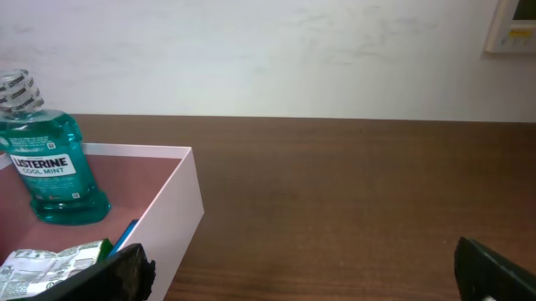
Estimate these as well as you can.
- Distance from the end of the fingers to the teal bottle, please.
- Around 305 millimeters, I'd say.
